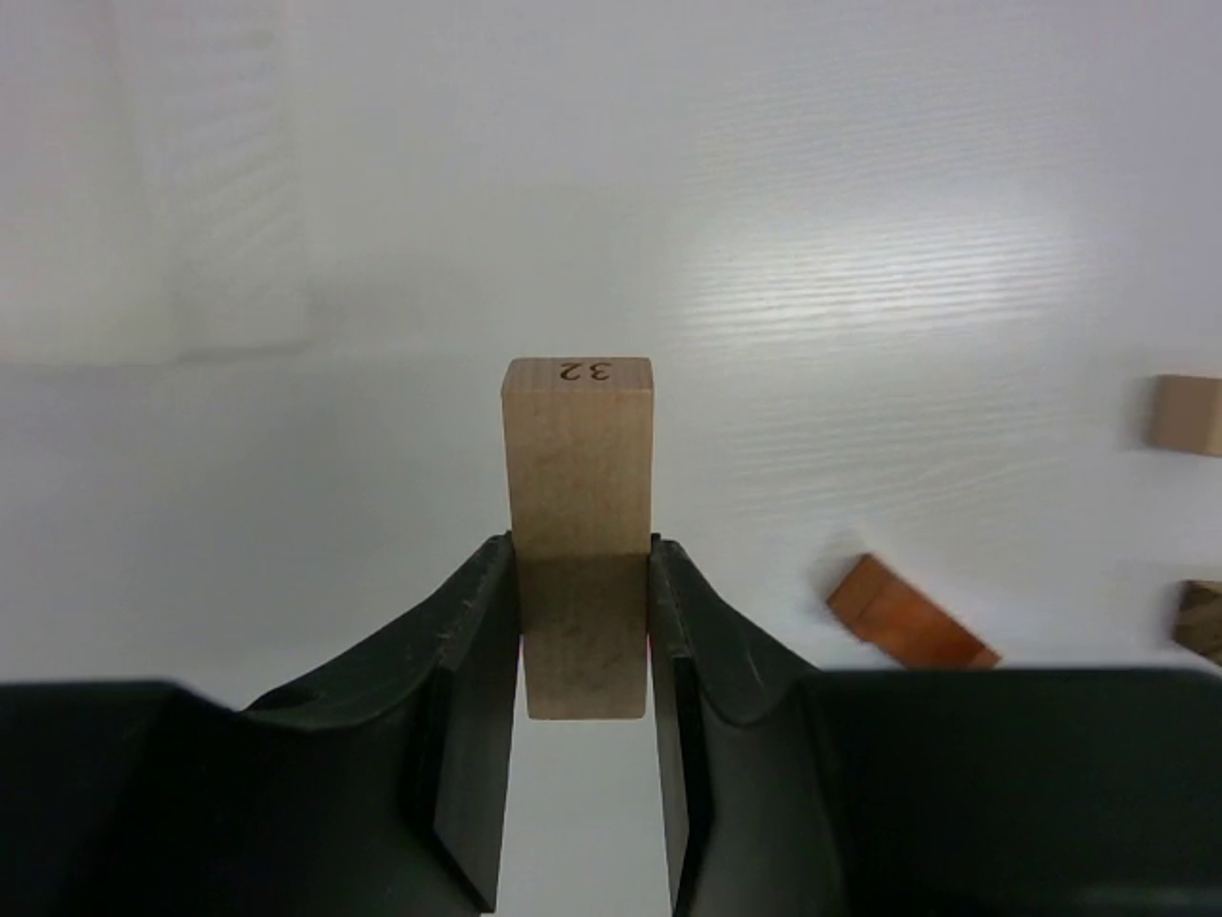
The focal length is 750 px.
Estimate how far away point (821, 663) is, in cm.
32.2
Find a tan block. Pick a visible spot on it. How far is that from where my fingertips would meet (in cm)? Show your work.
Where the fingertips would meet: at (584, 552), depth ≈ 14.9 cm
Tan block: at (1188, 413), depth ≈ 29.7 cm
Forward = object depth - fingertip depth = 29.7 - 14.9 = 14.8 cm
Right of the fingertips ≈ 23.6 cm
Down from the fingertips ≈ -3.7 cm
Total distance = sqrt(forward^2 + right^2 + down^2) = sqrt(14.8^2 + 23.6^2 + (-3.7)^2) = 28.1 cm
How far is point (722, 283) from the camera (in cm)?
29.0
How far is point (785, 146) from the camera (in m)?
0.282
